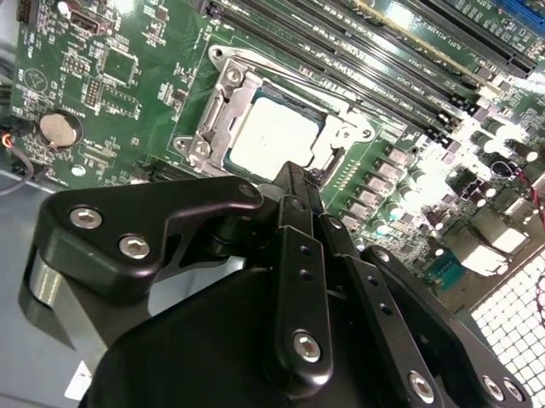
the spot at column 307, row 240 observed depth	3.9in
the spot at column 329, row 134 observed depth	7.5in
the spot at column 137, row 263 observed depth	2.6in
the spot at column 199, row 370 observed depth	2.3in
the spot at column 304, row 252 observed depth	3.7in
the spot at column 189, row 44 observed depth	6.8in
